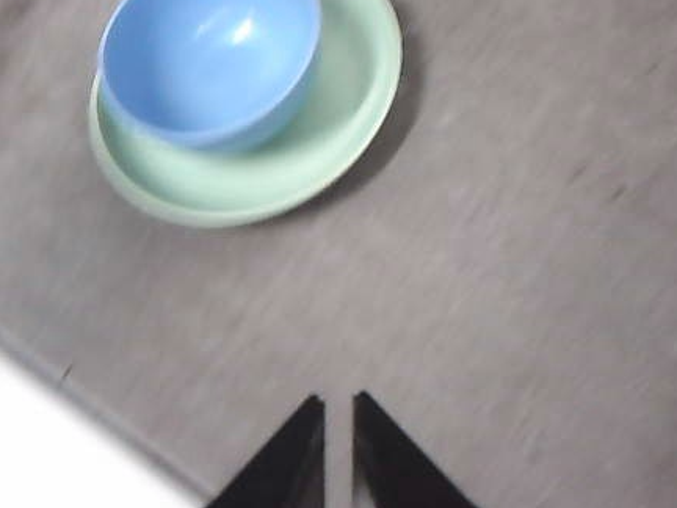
* **depth difference (point x=434, y=458 farther than point x=290, y=466) (inches):** 10.6
* **point x=206, y=341 camera range (inches):** 16.1
* **range to point x=130, y=287 (inches):** 17.0
* **distance camera to point x=43, y=212 (inches):** 18.3
* **sensor-to-point x=475, y=112 distance (inches):** 17.0
* **point x=434, y=458 ↔ point x=115, y=143 distance (inches):** 11.3
* **point x=115, y=143 depth from viewpoint (inches):** 18.6
